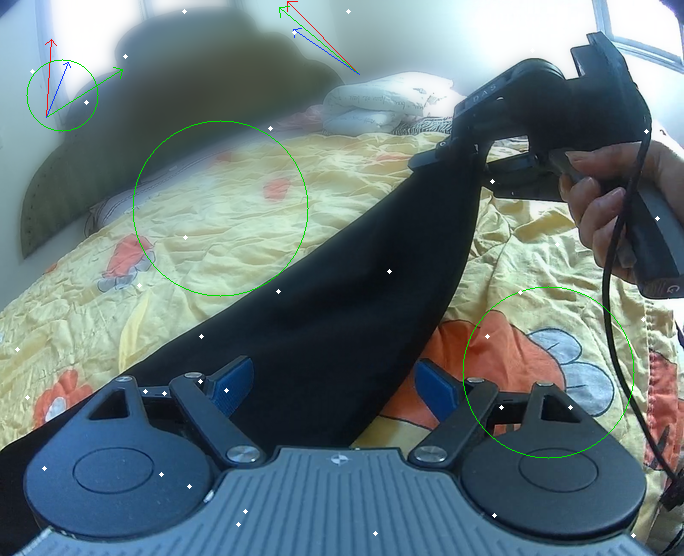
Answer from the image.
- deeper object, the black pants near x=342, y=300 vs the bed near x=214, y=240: the bed
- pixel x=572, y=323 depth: 0.178 metres
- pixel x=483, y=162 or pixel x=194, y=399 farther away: pixel x=483, y=162
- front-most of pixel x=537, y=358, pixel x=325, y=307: pixel x=537, y=358
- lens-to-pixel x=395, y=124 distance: 0.825 metres
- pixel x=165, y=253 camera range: 0.388 metres
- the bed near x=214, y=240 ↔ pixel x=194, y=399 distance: 0.338 metres
